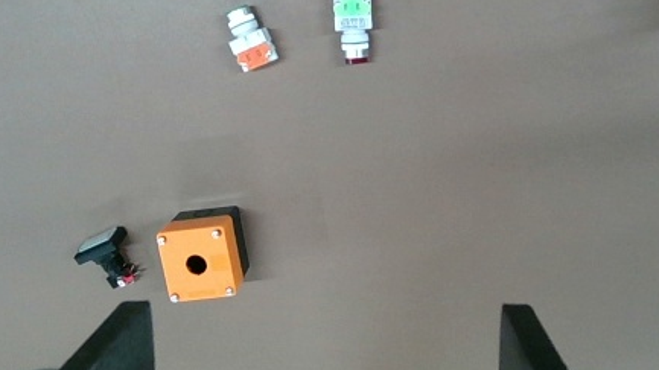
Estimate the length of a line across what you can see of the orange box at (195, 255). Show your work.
Actual size: about 8.7 cm
Edge pixels: (162, 261), (246, 247)
Size in the image = sqrt((246 - 162)^2 + (261 - 247)^2) = 85 px
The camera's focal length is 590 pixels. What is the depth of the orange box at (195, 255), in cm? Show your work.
Depth = focal length * actual size / size in the image = 590 * 8.7 / 85 = 60.4 cm
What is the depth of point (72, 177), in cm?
65.4
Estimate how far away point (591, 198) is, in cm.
63.7
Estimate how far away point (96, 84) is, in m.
0.633
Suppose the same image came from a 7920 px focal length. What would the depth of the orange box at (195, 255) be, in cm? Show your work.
Depth = focal length * actual size / size in the image = 7920 * 8.7 / 85 = 810.6 cm
